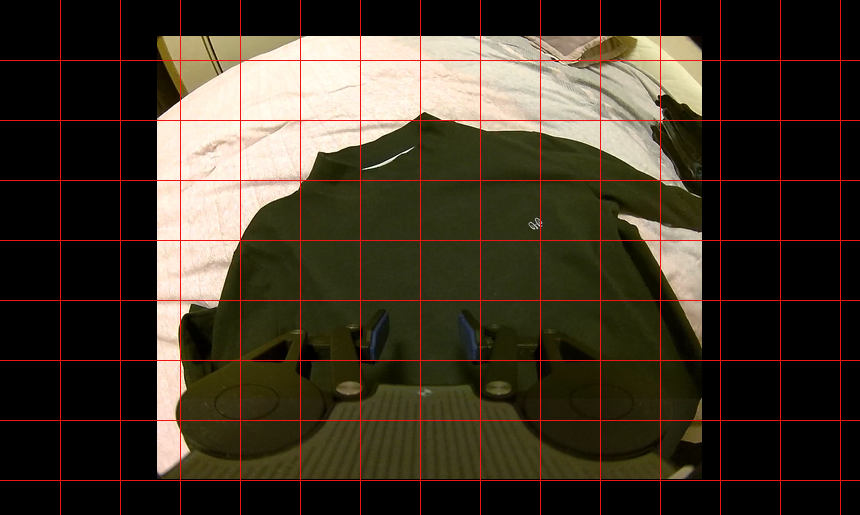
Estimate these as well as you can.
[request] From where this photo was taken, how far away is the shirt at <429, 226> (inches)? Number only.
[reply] 10
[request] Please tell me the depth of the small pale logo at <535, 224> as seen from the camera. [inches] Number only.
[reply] 10
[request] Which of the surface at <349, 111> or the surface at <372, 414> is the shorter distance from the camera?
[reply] surface at <372, 414>
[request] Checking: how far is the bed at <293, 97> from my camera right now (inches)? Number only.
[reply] 14
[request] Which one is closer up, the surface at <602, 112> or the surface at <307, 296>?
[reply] surface at <307, 296>
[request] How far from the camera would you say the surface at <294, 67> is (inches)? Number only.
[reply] 16
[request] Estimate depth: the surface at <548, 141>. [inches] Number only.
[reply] 12
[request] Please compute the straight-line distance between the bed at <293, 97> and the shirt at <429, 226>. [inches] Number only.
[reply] 15
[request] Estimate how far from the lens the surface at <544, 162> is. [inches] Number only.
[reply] 11
